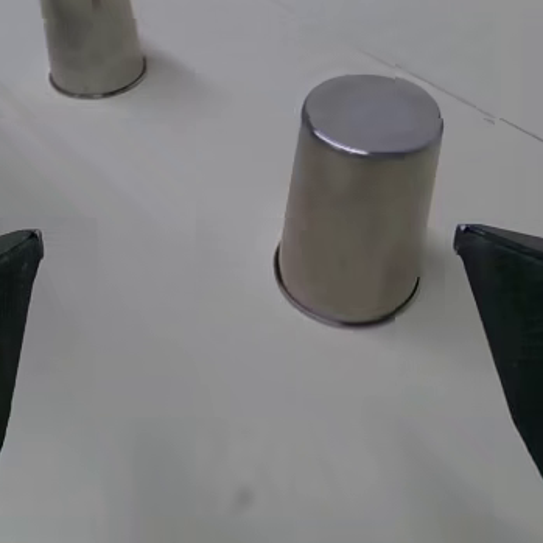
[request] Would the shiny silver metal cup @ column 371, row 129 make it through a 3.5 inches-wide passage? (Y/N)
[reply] Y
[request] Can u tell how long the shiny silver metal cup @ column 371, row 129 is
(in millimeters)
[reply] Approximately 92 millimeters.
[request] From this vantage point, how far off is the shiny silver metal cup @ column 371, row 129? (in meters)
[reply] Depth: 0.192 meters.
